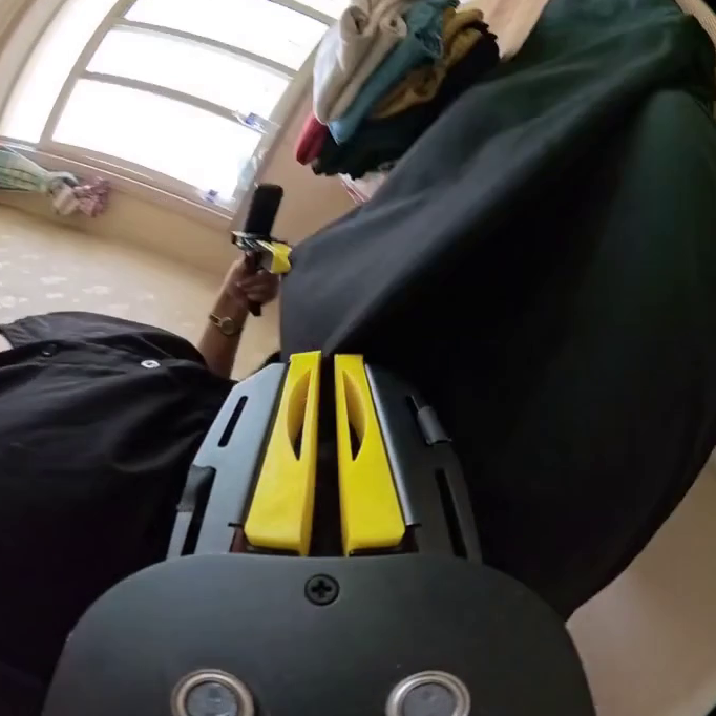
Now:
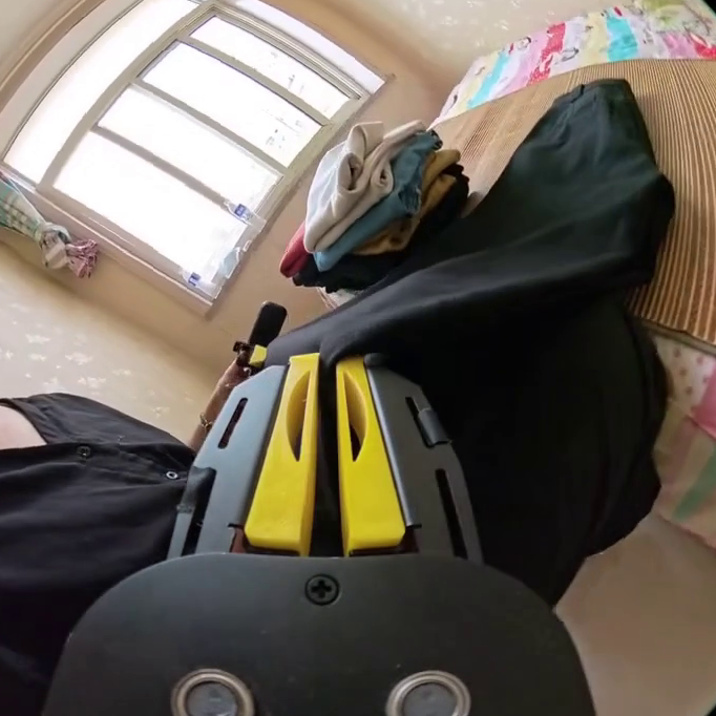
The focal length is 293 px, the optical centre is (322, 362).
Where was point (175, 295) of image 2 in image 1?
[194, 215]
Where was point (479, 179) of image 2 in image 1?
[508, 41]
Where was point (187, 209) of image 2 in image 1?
[195, 129]
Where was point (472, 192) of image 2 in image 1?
[503, 53]
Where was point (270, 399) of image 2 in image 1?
moved
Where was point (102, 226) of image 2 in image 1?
[109, 164]
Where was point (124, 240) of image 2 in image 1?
[134, 172]
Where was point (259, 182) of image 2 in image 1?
[270, 89]
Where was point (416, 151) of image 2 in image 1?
[430, 4]
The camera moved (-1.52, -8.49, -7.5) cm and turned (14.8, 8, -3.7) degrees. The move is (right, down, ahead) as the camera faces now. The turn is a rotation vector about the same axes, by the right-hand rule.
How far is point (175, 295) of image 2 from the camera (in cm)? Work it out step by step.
Same point in image 1: (194, 215)
Lens distortion: too large to triangulate
Depth by eye ≈ 141.9 cm
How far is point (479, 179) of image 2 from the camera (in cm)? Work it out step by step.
Same point in image 1: (508, 41)
Lens distortion: too large to triangulate
Depth by eye ≈ 57.5 cm
